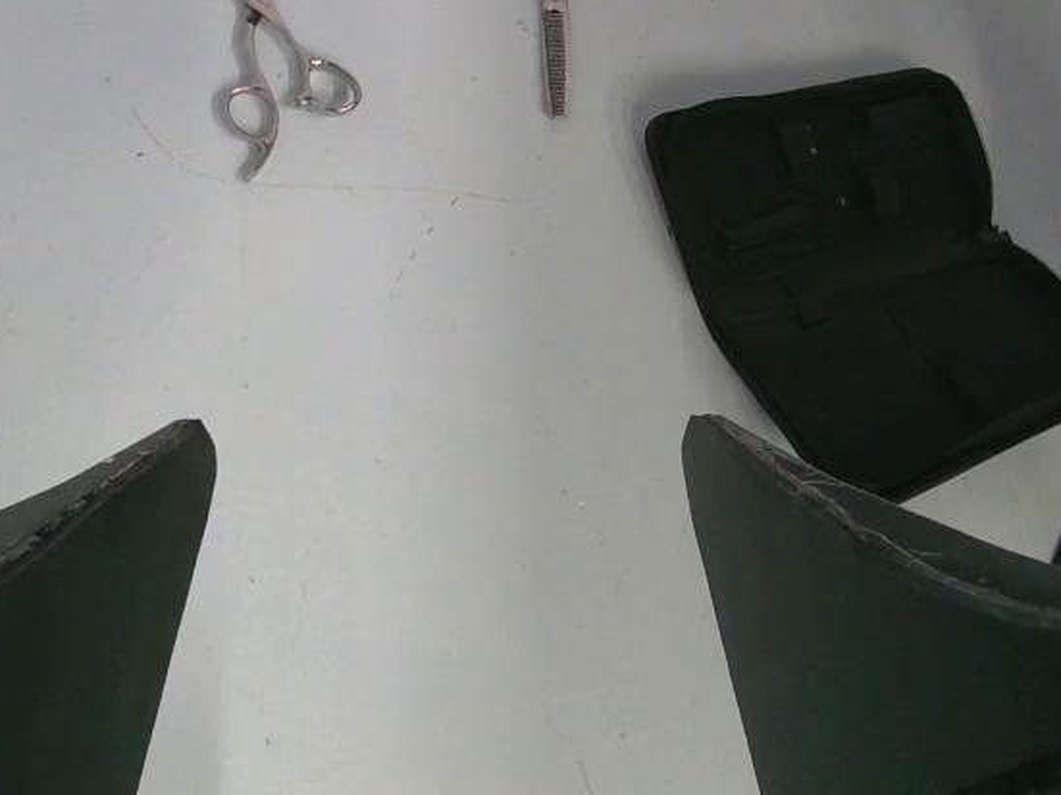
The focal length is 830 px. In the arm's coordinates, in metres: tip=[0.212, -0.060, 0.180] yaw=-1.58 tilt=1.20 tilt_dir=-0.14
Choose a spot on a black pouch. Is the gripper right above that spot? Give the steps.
Black pouch: at (915, 347)
Going straight down, the gripper lands at: (305, 523)
Gap right in the image: about 0.294 m
Gap up in the image: about 0.091 m
Image right, in the arm's axes = (cos(yaw), sin(yaw)) = (cos(-1.58), sin(-1.58)) = (-0.009, -1.000)
Image up, in the arm's axes = (-sin(yaw), cos(yaw)) = (1.000, -0.009)
Move = gap right * image right + gap up * image up = 0.294 * (-0.009, -1.000) + 0.091 * (1.000, -0.009) = (0.088, -0.295) m
Target = tip + move = (0.212, -0.060) + (0.088, -0.295) = (0.300, -0.355) m
Length of the move = sqrt(0.088^2 + (-0.295)^2) = 0.308 m
Lined up (within 0.02 m)? 0.308 >= 0.02, so no
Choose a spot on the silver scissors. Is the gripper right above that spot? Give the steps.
Silver scissors: at (337, 102)
Going straight down, the gripper lands at: (305, 523)
Gap right in the image: about 0.004 m
Gap up in the image: about 0.182 m
Image right, in the arm's axes = (cos(yaw), sin(yaw)) = (cos(-1.58), sin(-1.58)) = (-0.009, -1.000)
Image up, in the arm's axes = (-sin(yaw), cos(yaw)) = (1.000, -0.009)
Move = gap right * image right + gap up * image up = 0.004 * (-0.009, -1.000) + 0.182 * (1.000, -0.009) = (0.182, -0.006) m
Target = tip + move = (0.212, -0.060) + (0.182, -0.006) = (0.394, -0.066) m
Length of the move = sqrt(0.182^2 + (-0.006)^2) = 0.182 m
Lined up (within 0.02 m)? 0.182 >= 0.02, so no
